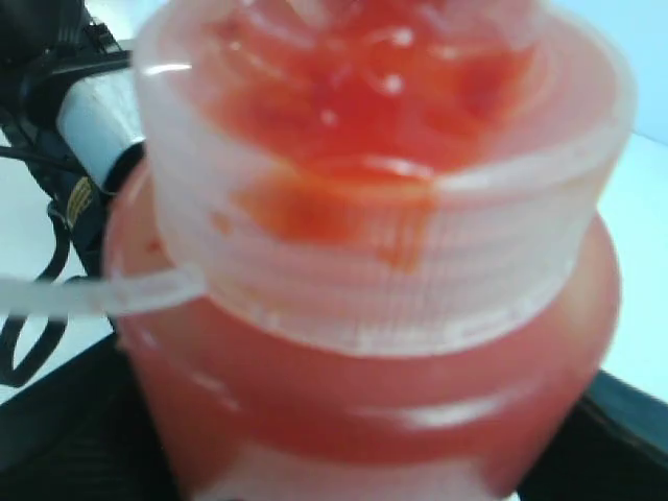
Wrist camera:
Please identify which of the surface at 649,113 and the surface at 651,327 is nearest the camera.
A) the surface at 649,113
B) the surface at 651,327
B
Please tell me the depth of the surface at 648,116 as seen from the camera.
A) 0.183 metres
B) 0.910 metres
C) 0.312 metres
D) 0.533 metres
D
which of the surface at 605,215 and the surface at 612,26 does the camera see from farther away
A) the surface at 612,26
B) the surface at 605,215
A
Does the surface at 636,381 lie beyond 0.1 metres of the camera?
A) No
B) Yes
B
